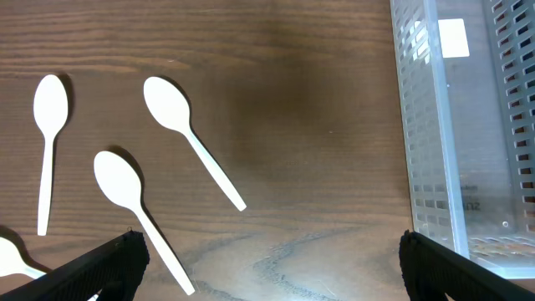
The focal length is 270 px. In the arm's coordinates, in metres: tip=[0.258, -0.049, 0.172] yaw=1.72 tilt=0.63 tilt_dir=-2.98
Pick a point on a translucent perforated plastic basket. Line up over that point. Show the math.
Translucent perforated plastic basket: at (465, 38)
Going straight down, the gripper lands at: (270, 215)
Error right in the image: about 0.214 m
Error up in the image: about 0.190 m
Image right, in the arm's axes = (cos(yaw), sin(yaw)) = (cos(1.72), sin(1.72)) = (-0.149, 0.989)
Image up, in the arm's axes = (-sin(yaw), cos(yaw)) = (-0.989, -0.149)
Move = error right * image right + error up * image up = 0.214 * (-0.149, 0.989) + 0.190 * (-0.989, -0.149) = (-0.220, 0.183) m
New position = tip + move = (0.258, -0.049) + (-0.220, 0.183) = (0.038, 0.134) m
Distance to move = sqrt((-0.220)^2 + 0.183^2) = 0.286 m
Lined up before moving (within 0.02 m)? 0.286 >= 0.02, so no
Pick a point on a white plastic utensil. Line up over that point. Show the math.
White plastic utensil: at (51, 104)
Going straight down, the gripper lands at: (270, 215)
Error right in the image: about -0.241 m
Error up in the image: about 0.116 m
Image right, in the arm's axes = (cos(yaw), sin(yaw)) = (cos(1.72), sin(1.72)) = (-0.149, 0.989)
Image up, in the arm's axes = (-sin(yaw), cos(yaw)) = (-0.989, -0.149)
Move = error right * image right + error up * image up = -0.241 * (-0.149, 0.989) + 0.116 * (-0.989, -0.149) = (-0.079, -0.256) m
New position = tip + move = (0.258, -0.049) + (-0.079, -0.256) = (0.179, -0.305) m
Distance to move = sqrt((-0.079)^2 + (-0.256)^2) = 0.268 m
Lined up before moving (within 0.02 m)? 0.268 >= 0.02, so no
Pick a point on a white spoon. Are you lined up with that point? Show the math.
White spoon: at (165, 100)
Going straight down, the gripper lands at: (270, 215)
Error right in the image: about -0.115 m
Error up in the image: about 0.119 m
Image right, in the arm's axes = (cos(yaw), sin(yaw)) = (cos(1.72), sin(1.72)) = (-0.149, 0.989)
Image up, in the arm's axes = (-sin(yaw), cos(yaw)) = (-0.989, -0.149)
Move = error right * image right + error up * image up = -0.115 * (-0.149, 0.989) + 0.119 * (-0.989, -0.149) = (-0.101, -0.131) m
New position = tip + move = (0.258, -0.049) + (-0.101, -0.131) = (0.157, -0.180) m
Distance to move = sqrt((-0.101)^2 + (-0.131)^2) = 0.165 m
Lined up (within 0.02 m)? 0.165 >= 0.02, so no
